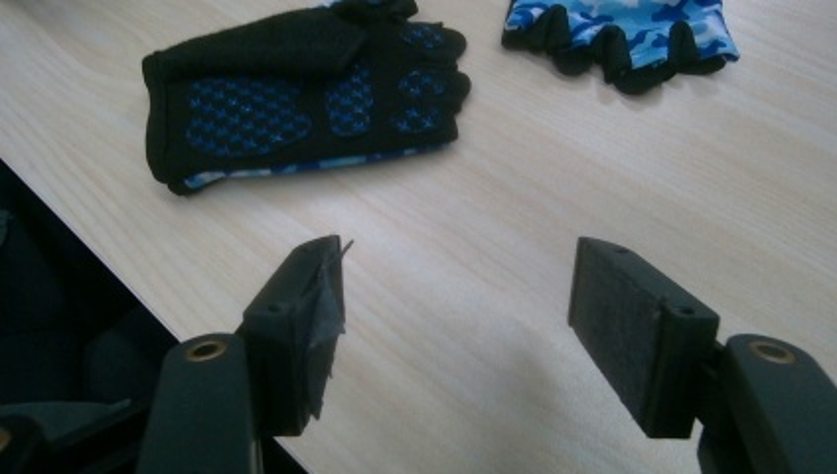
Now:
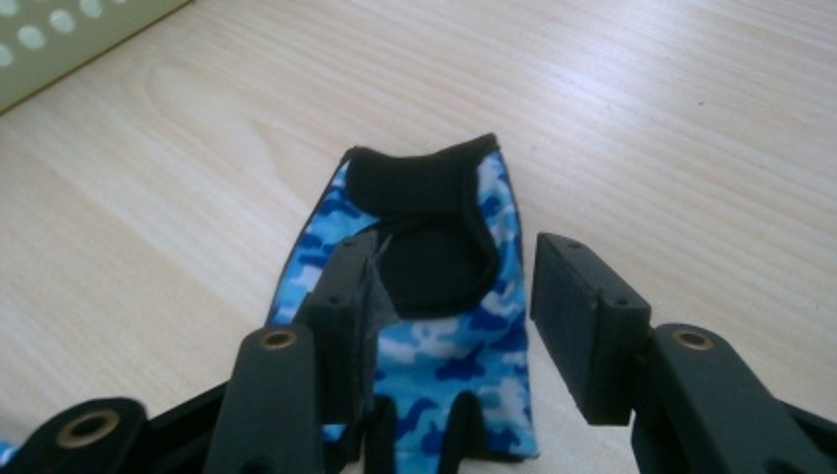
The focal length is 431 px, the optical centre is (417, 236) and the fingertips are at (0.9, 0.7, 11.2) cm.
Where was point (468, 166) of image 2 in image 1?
out of view
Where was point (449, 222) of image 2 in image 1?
out of view
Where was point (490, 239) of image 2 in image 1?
out of view
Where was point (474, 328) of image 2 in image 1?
out of view
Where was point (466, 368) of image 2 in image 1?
[676, 14]
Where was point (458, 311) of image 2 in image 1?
out of view
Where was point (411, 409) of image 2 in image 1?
[637, 34]
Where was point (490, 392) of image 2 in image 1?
[699, 23]
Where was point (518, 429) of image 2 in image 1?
[723, 39]
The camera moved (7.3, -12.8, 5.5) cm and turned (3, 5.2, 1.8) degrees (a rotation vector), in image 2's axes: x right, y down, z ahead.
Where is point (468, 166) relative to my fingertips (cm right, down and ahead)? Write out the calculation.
Match in image 1: out of view, so can't triangulate
Estimated depth ~ 15.9 cm
Right of the camera = (x - centre x) * depth / focal length = (468 - 417) * 15.9 / 431 = 1.9 cm
Down from the camera = (y - centre y) * depth / focal length = (166 - 236) * 15.9 / 431 = -2.6 cm
From the fingertips = (right, down, depth) - fingertips = (1.9, -2.6, 15.9) - (0.9, 0.7, 11.2) = (1.0, -3.3, 4.7) cm
Between the fingers? no
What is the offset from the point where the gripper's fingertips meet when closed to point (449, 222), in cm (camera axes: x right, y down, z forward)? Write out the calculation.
Match in image 1: out of view, so can't triangulate
Estimated depth ~ 15.9 cm
Right of the camera = (x - centre x) * depth / focal length = (449 - 417) * 15.9 / 431 = 1.2 cm
Down from the camera = (y - centre y) * depth / focal length = (222 - 236) * 15.9 / 431 = -0.5 cm
From the fingertips = (right, down, depth) - fingertips = (1.2, -0.5, 15.9) - (0.9, 0.7, 11.2) = (0.3, -1.2, 4.7) cm
Between the fingers? no
